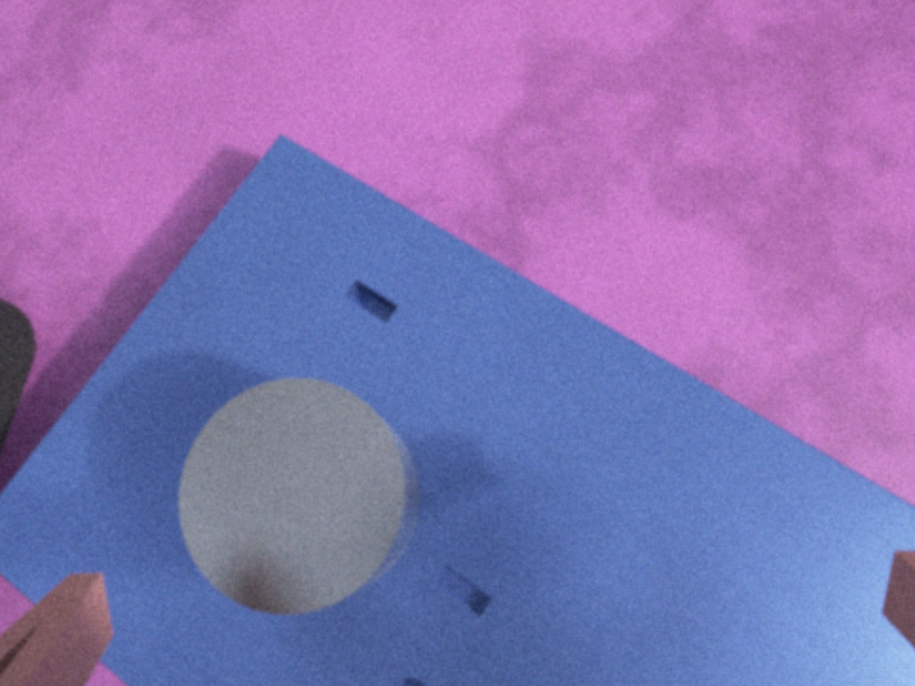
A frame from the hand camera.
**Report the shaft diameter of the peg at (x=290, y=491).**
1.5 inches

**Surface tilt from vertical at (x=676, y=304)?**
90°

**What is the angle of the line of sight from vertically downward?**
14°

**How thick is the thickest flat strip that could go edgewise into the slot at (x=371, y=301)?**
0.2 inches

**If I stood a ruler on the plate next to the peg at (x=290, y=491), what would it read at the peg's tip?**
1.1 inches

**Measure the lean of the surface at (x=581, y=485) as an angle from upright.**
90°

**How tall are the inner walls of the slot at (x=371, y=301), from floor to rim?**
0.3 inches

